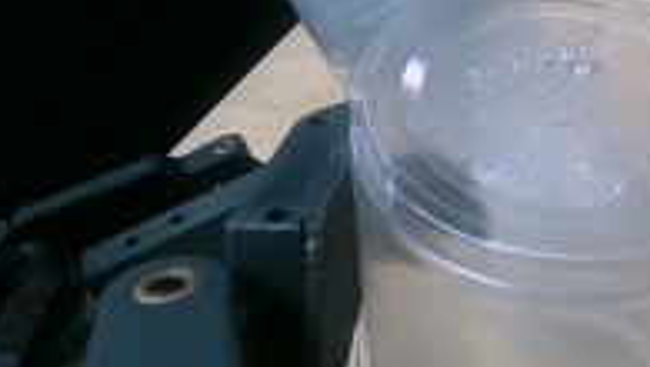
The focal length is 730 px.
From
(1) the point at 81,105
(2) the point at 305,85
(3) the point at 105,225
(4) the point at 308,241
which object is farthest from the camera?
(1) the point at 81,105

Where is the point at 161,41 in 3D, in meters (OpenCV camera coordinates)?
(-0.235, -0.212, 1.128)

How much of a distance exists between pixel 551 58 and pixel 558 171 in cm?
1.8

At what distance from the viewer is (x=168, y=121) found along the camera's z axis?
114.2cm

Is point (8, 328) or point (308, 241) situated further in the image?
point (8, 328)

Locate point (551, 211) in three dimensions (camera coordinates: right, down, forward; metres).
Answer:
(0.024, 0.003, 0.073)

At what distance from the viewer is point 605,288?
0.072 meters

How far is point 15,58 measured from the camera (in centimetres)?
102.4

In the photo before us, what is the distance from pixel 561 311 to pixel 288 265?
29 mm

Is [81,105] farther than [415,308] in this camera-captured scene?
Yes

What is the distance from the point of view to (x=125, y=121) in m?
1.110

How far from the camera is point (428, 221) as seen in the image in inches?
2.85

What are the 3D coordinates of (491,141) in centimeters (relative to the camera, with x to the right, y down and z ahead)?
(1.9, -0.5, 8.0)

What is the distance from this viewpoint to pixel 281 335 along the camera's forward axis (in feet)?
0.243

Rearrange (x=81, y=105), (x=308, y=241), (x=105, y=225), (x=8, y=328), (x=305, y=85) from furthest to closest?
1. (x=81, y=105)
2. (x=305, y=85)
3. (x=105, y=225)
4. (x=8, y=328)
5. (x=308, y=241)

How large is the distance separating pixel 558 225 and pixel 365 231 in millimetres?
22

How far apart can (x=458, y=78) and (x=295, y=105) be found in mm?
467

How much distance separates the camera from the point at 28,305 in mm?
156

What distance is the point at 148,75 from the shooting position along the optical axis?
1.120 m

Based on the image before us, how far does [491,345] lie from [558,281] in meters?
0.012

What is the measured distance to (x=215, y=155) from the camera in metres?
0.183

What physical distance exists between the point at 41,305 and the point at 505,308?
0.110 m
